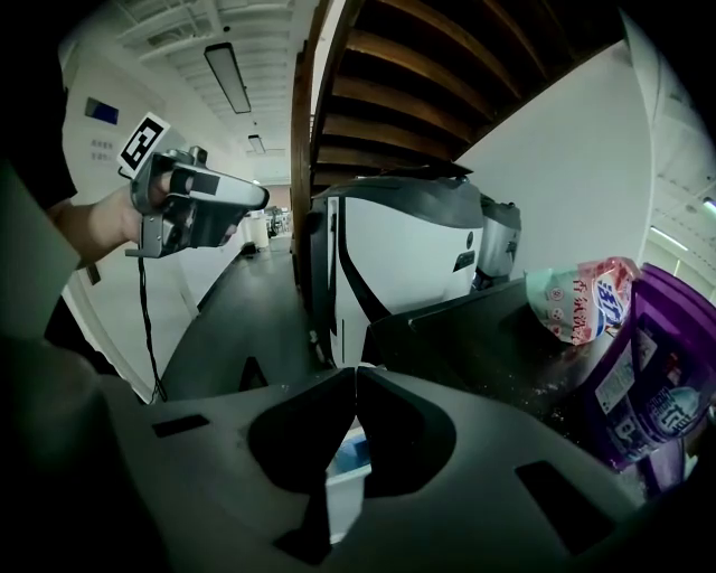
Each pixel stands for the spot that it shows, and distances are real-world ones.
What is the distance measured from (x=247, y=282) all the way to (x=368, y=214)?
228.9 cm

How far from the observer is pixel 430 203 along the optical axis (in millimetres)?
348

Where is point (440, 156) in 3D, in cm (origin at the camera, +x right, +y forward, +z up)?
(75.0, 120.2, 116.9)

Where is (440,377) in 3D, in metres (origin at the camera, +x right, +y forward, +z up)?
(0.086, 0.151, -0.094)

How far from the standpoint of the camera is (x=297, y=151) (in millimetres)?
1047

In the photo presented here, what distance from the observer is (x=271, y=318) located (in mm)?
1434

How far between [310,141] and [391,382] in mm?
1541

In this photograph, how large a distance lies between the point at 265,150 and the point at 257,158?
36.4 cm

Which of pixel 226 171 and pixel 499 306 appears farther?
pixel 226 171

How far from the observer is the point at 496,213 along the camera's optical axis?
0.70 meters

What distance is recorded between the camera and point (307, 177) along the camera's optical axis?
1.17 meters

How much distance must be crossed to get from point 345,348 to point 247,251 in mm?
3789

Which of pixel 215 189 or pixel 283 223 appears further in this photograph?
pixel 283 223

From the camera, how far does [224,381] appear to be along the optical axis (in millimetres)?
830

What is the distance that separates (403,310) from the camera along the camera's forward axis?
45.6cm

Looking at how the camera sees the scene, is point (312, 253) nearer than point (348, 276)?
No

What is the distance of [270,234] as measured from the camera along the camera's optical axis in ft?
13.56

